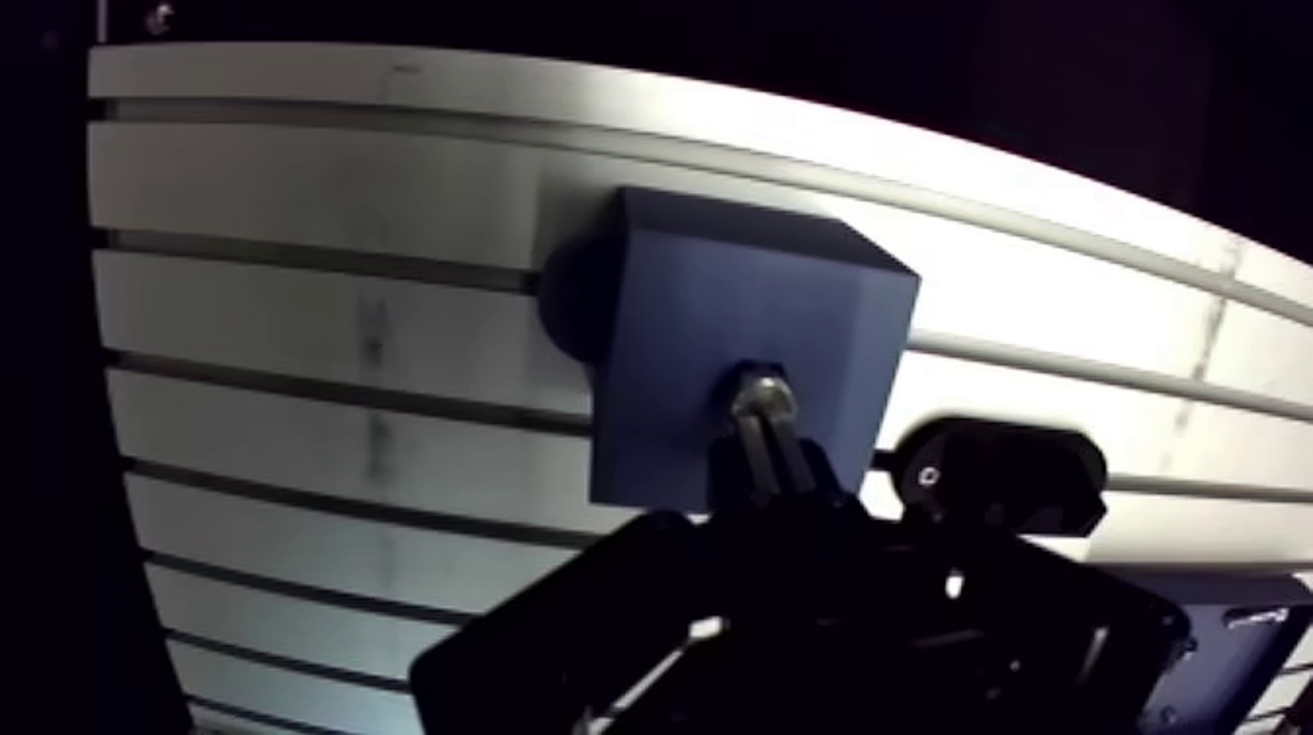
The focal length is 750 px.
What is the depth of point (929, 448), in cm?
26.8
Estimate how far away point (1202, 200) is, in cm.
23.7
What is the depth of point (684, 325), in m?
0.181
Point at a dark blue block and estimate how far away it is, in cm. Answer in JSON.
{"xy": [759, 284], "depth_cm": 17.7}
